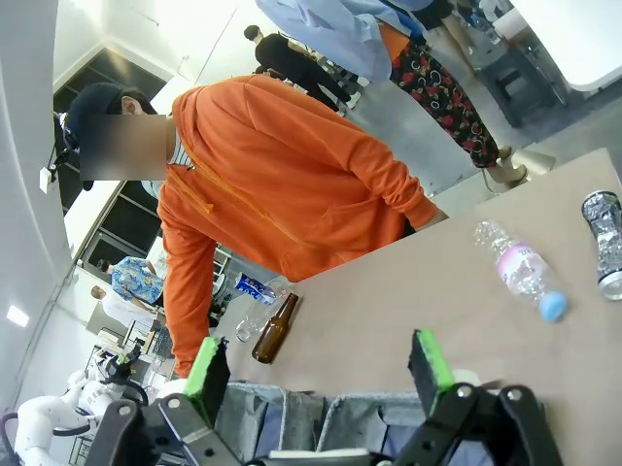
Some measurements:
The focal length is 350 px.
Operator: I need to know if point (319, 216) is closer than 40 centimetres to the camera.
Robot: Nope.
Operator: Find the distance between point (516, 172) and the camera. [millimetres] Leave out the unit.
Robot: 1451
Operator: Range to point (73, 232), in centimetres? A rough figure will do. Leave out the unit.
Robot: 510
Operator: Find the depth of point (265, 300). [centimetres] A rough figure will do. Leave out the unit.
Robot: 105
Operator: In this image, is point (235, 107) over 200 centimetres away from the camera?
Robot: Nope.
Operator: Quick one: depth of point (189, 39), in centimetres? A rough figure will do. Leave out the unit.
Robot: 379
